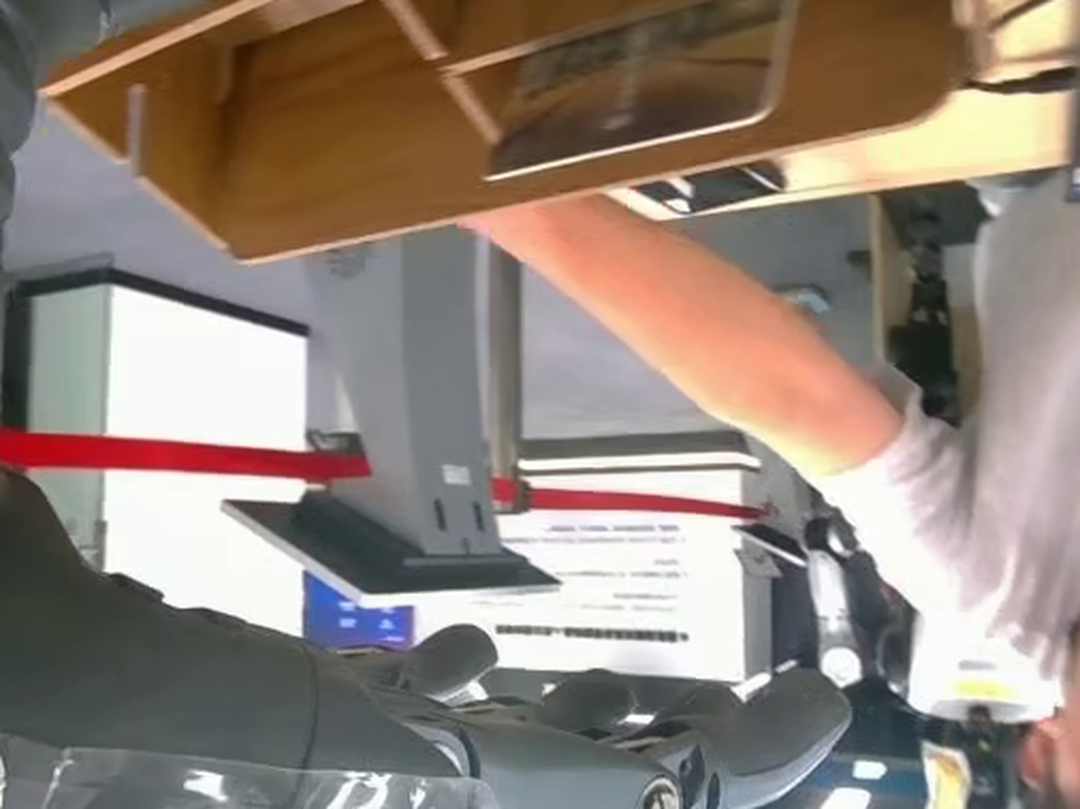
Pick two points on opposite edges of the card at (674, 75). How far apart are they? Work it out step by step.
Physical size ≈ 5.5 cm
Edge pixels: (497, 130), (791, 40)
Size in the image = √((791 - 497)² + (130 - 40)²) = 307 px
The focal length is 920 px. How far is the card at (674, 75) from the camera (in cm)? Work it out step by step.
Depth = focal length × physical size / size in the image = 920 × 5.5 / 307 = 16.5 cm
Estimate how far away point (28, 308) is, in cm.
329.5
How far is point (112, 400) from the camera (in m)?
3.140
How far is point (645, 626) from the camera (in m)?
5.794
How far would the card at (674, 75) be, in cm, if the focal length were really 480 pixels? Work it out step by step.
Depth = focal length × physical size / size in the image = 480 × 5.5 / 307 = 8.6 cm
